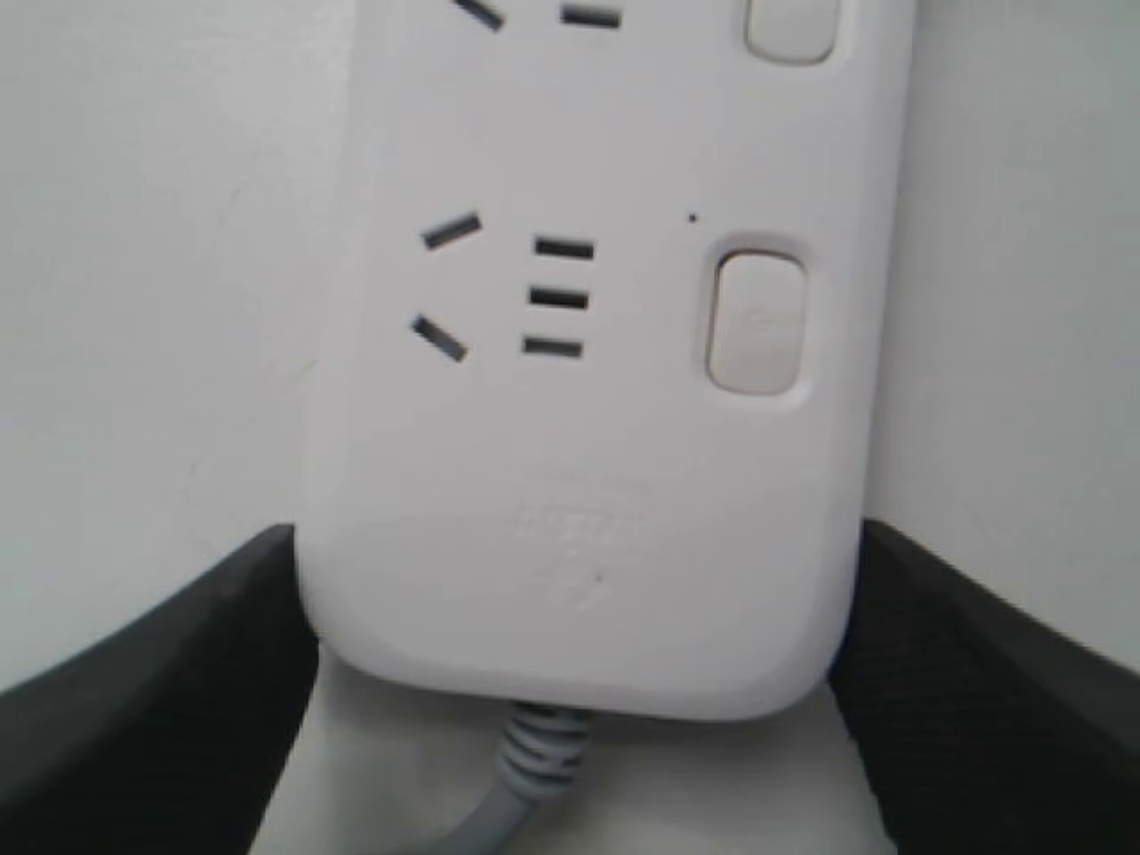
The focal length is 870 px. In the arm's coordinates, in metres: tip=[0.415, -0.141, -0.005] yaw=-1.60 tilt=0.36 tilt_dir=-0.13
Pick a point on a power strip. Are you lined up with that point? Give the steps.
Power strip: at (588, 464)
Where the gripper would land: (578, 621)
Error right in the picture: about 0.000 m
Error up in the picture: about 0.023 m
Picture right, in the arm's axes = (cos(yaw), sin(yaw)) = (cos(-1.60), sin(-1.60)) = (-0.029, -1.000)
Picture up, in the arm's axes = (-sin(yaw), cos(yaw)) = (1.000, -0.029)
Move = error right * picture right + error up * picture up = 0.000 * (-0.029, -1.000) + 0.023 * (1.000, -0.029) = (0.023, -0.001) m
Target = tip + move = (0.415, -0.141) + (0.023, -0.001) = (0.438, -0.142) m
Length of the move = sqrt(0.023^2 + (-0.001)^2) = 0.023 m
Lined up (within 0.02 m)? 0.023 >= 0.02, so no
